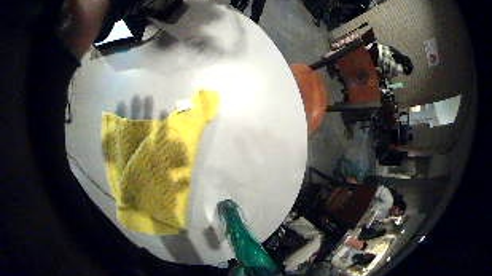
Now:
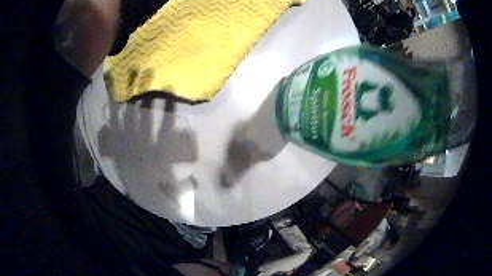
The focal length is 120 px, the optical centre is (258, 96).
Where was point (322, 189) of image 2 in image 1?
[312, 178]
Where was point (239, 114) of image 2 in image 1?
[202, 227]
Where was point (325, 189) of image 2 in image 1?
[315, 178]
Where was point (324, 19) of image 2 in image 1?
[244, 113]
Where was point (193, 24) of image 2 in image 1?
[144, 200]
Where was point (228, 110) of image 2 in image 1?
[195, 228]
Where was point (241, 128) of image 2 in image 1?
[207, 232]
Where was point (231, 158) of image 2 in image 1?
[210, 241]
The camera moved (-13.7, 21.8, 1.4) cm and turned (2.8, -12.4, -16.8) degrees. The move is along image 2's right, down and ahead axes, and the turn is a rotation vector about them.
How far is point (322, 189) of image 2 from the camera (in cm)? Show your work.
In image 1: (312, 178)
Lens distortion: too large to triangulate
Depth ≈ 116.8 cm
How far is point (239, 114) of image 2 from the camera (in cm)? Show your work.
In image 1: (202, 227)
Lens distortion: too large to triangulate
Depth ≈ 14.8 cm
